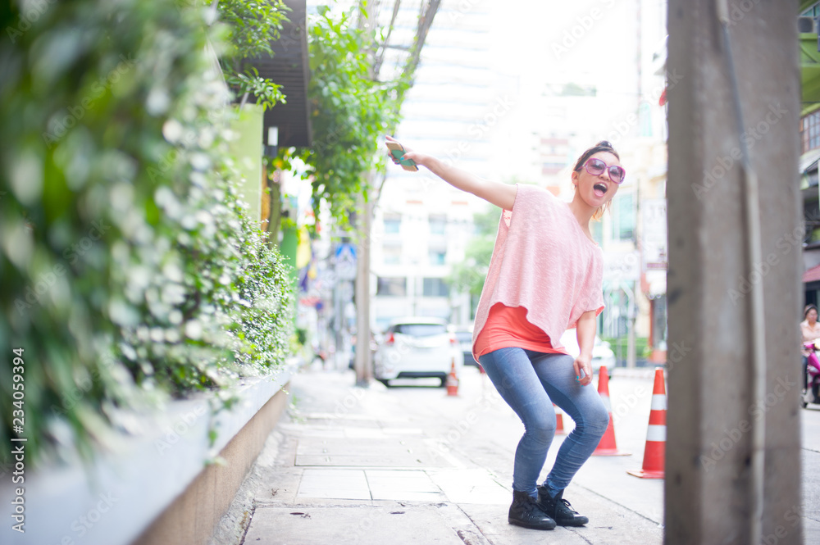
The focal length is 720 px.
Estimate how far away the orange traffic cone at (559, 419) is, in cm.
765.6
